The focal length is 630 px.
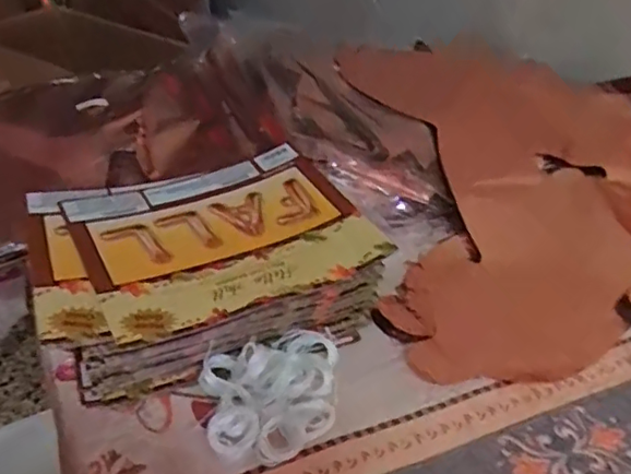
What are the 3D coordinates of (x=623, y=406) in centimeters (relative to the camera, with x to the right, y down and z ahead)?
(21.3, 11.7, 43.3)

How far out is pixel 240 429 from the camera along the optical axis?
0.39 m

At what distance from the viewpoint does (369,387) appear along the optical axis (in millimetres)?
430

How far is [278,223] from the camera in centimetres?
46.0

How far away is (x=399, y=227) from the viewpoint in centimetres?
56.3

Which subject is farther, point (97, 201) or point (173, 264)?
point (97, 201)

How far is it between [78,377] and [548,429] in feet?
1.03

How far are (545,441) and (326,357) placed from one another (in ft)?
0.50

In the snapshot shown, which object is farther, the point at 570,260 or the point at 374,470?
the point at 570,260

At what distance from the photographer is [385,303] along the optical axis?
47.0 cm

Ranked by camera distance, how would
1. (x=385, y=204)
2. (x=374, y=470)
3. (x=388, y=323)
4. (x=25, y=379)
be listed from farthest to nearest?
(x=25, y=379) > (x=385, y=204) > (x=388, y=323) > (x=374, y=470)

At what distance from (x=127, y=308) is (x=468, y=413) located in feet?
0.77

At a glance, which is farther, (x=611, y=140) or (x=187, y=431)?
(x=611, y=140)

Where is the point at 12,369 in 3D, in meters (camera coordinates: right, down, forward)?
(-0.595, 0.260, 1.232)

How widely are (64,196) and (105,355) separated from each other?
155 mm

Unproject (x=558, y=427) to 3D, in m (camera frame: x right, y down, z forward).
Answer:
(0.161, 0.126, 0.416)

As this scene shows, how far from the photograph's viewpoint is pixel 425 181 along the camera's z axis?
0.56 meters

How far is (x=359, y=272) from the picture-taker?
42.9cm

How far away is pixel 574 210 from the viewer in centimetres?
57.8

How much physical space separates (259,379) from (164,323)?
0.07 m

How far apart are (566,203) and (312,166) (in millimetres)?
242

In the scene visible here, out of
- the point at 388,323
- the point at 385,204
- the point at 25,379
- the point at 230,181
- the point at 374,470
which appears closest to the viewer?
the point at 374,470

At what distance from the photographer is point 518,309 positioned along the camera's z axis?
50.5 centimetres
